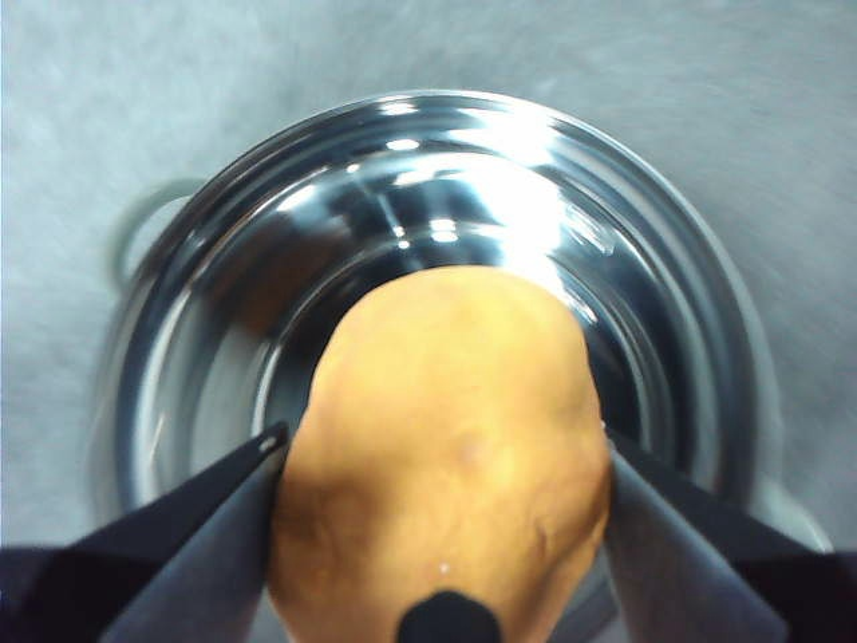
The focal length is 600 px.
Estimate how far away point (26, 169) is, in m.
0.447
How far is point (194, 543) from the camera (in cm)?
8.6
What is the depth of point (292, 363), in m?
0.269
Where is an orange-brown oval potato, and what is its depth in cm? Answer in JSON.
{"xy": [447, 465], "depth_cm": 9.1}
